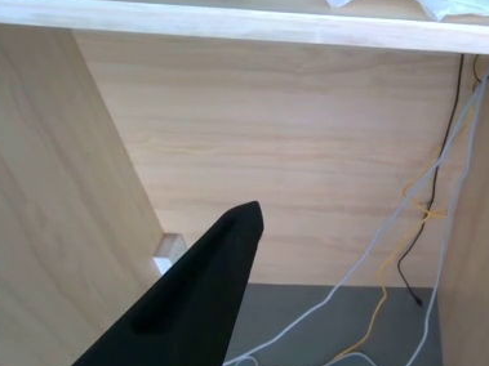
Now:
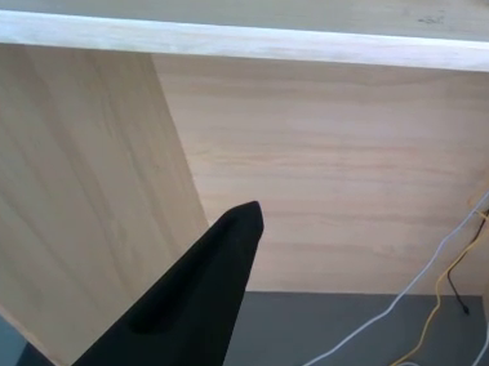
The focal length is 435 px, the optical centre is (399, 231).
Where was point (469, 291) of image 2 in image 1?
[420, 283]
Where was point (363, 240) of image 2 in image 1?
[310, 230]
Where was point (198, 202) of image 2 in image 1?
[142, 192]
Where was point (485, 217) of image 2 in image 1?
[426, 207]
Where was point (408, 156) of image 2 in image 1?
[344, 145]
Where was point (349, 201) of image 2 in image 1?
[291, 191]
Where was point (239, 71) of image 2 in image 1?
[166, 58]
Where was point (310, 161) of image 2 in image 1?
[248, 150]
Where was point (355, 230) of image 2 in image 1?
[301, 219]
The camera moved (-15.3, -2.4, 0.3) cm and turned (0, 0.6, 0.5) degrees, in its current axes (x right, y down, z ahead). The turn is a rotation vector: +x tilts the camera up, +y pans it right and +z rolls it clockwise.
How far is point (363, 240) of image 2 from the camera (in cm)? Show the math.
Same point in image 1: (310, 230)
Lens distortion: small
Corrected for the turn = (310, 230) rotated by (0, -0.6, -0.5) degrees = (305, 231)
Parallax in x = 305 − 363 = -58 px
Pixels from centre = 305 − 399 = -94 px
Depth = (focal length × move right − pixels from centre × move ahead) ÷ parallax = (435 × (-15.3) − (-94) × 0.3) ÷ (-58) = (-6655.5 − (-28.2)) ÷ (-58) = -6627.3 ÷ (-58) = 114.3 cm
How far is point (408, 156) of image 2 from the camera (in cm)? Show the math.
Same point in image 1: (344, 145)
Lens distortion: small
Corrected for the turn = (344, 145) rotated by (0, -0.6, -0.5) degrees = (339, 145)
Parallax in x = 339 − 408 = -69 px
Pixels from centre = 339 − 399 = -60 px
Depth = (focal length × move right − pixels from centre × move ahead) ÷ parallax = (435 × (-15.3) − (-60) × 0.3) ÷ (-69) = (-6655.5 − (-18)) ÷ (-69) = -6637.5 ÷ (-69) = 96.2 cm
